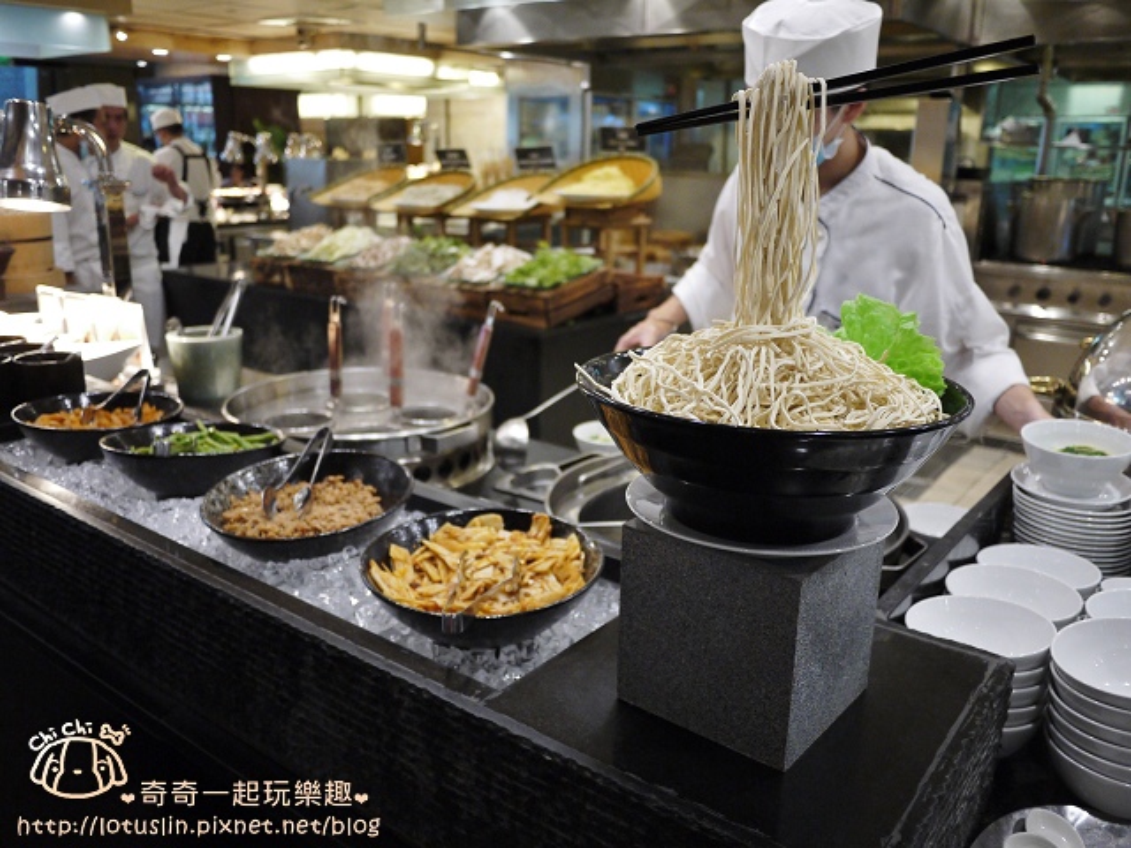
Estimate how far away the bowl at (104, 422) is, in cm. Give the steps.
Edges: (17, 427), (183, 406)
Actual size ≈ 36.7 cm
Size in pixels = √((183 − 17)² + (427 − 406)²) = 167 px
Focal length ≈ 920 px
Distance from the camera = focal length × actual size / size in pixels = 920 × 36.7 / 167 = 202.2 cm
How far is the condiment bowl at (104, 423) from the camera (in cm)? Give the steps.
Edges: (18, 428), (183, 407)
Actual size ≈ 36.5 cm
Size in pixels = √((183 − 18)² + (428 − 407)²) = 166 px
Distance from the camera = focal length × actual size / size in pixels = 920 × 36.5 / 166 = 202.3 cm
